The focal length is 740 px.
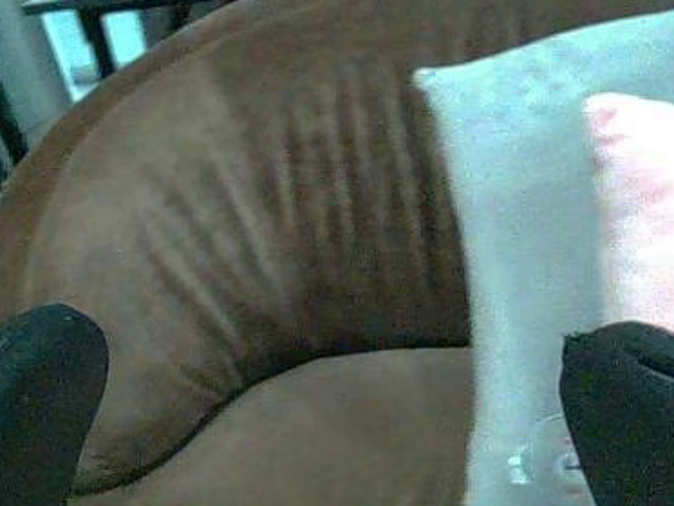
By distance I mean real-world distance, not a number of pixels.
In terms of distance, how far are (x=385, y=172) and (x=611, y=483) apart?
635 mm

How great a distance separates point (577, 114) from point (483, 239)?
0.112 meters

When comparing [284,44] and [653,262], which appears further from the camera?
[284,44]

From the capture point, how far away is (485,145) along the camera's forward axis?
23.71 inches

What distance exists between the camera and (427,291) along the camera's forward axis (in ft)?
2.437

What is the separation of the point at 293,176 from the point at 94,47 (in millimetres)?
513

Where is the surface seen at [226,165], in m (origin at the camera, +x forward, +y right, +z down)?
(0.717, -0.106, -0.085)

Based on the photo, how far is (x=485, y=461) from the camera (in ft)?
1.779

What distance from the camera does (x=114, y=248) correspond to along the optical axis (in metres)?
0.661

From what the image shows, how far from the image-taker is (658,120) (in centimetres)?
39.9

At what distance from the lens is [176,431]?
2.330 feet

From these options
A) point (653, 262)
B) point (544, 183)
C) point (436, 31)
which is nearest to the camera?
point (653, 262)

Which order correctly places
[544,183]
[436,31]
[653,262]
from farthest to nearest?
[436,31]
[544,183]
[653,262]

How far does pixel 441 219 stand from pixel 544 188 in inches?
6.40

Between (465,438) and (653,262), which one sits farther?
(465,438)

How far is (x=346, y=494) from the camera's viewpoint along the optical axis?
0.620 metres

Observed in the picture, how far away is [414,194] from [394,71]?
118 mm

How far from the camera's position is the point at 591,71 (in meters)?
0.579

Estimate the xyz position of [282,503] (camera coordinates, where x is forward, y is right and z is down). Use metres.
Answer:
(0.621, -0.045, 0.213)

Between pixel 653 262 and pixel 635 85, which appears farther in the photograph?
pixel 635 85

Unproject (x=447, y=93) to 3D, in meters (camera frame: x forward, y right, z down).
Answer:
(0.635, 0.091, -0.132)

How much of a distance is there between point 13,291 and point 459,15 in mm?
477

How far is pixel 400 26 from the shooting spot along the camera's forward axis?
2.385 feet
